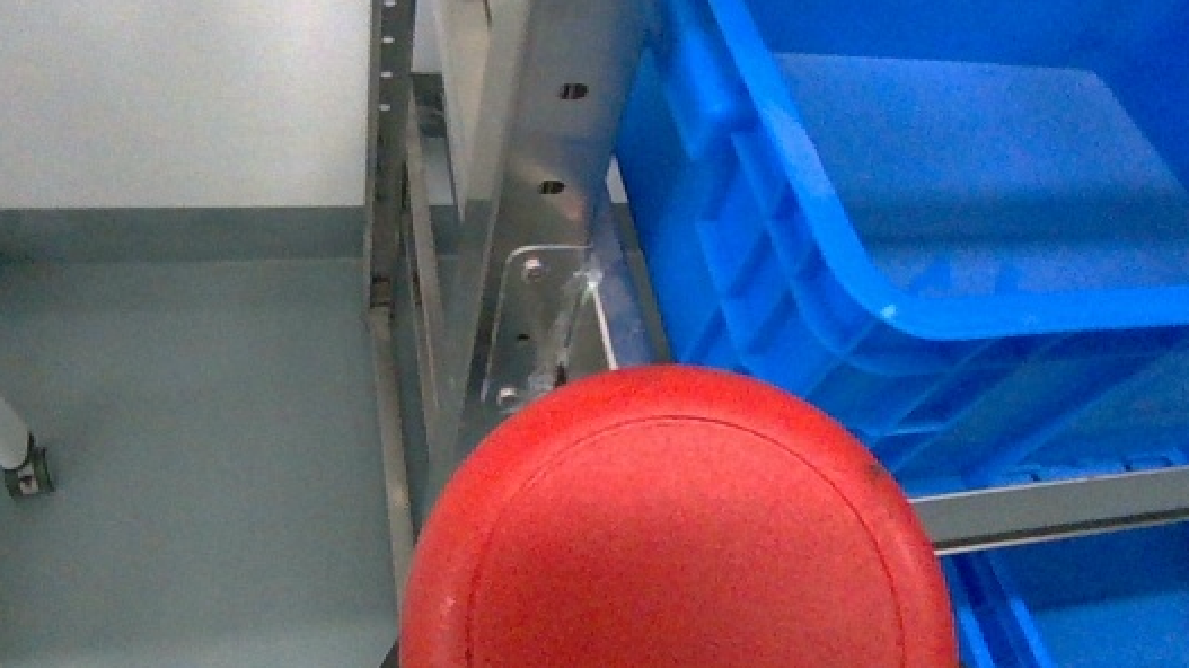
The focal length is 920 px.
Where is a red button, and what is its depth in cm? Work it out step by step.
Location: (673, 619)
Opposite edges: (404, 604), (950, 604)
Size in pixels = 950 - 404 = 546 px
Physical size ≈ 3.7 cm
Depth = focal length * physical size / size in pixels = 920 * 3.7 / 546 = 6.2 cm
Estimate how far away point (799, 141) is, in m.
0.309
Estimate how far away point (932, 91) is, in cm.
61.6
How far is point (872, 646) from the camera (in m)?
0.060
